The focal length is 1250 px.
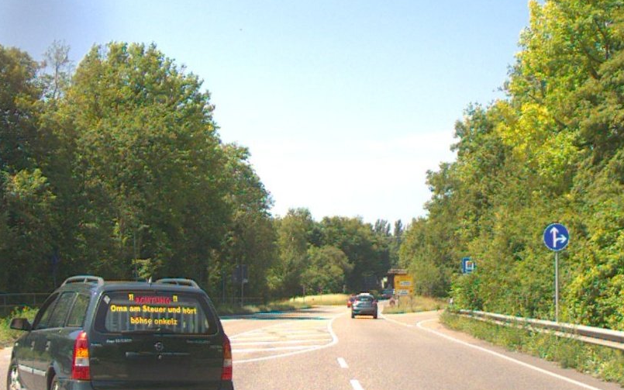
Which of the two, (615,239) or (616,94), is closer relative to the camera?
(615,239)

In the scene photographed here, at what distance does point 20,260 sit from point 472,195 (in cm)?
2178

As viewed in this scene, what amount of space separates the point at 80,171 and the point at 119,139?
9.65ft

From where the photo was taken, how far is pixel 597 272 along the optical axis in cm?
2933

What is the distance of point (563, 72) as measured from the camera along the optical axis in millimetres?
38332

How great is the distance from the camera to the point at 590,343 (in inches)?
926

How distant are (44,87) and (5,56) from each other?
17.1ft

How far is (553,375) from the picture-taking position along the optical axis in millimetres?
20945

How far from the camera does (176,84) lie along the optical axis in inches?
2997

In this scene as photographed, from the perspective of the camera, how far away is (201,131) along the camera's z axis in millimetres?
75825

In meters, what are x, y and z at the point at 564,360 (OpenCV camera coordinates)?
(4.75, 2.98, 23.66)

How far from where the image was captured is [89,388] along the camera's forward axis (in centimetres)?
1099

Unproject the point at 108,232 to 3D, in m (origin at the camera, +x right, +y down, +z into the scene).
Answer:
(-11.09, 1.91, 67.81)

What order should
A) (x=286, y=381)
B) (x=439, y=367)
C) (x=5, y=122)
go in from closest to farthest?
1. (x=286, y=381)
2. (x=439, y=367)
3. (x=5, y=122)

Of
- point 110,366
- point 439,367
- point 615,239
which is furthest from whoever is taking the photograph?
point 615,239

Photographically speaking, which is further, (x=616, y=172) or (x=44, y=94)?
(x=44, y=94)

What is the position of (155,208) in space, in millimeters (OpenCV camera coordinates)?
(-9245, 744, 73756)

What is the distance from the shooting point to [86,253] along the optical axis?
66.7 metres

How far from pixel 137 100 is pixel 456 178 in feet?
75.8

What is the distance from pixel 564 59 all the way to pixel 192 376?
93.4 feet

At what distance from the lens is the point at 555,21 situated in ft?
126

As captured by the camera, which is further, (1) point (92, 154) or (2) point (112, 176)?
(2) point (112, 176)

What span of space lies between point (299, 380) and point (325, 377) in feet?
2.28
